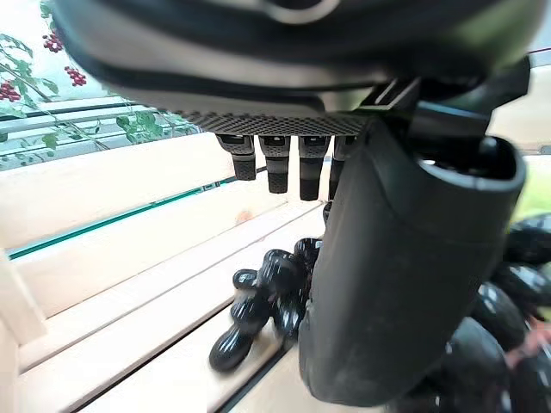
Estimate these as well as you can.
[INFO] sensor-to-point at (181, 46) distance: 4.6 cm
[INFO] the point at (303, 353) → the point at (123, 181) length: 25.3 cm
[INFO] the point at (303, 353) depth: 9.7 cm
[INFO] the point at (123, 181) or the point at (153, 54) in front: The point at (153, 54)
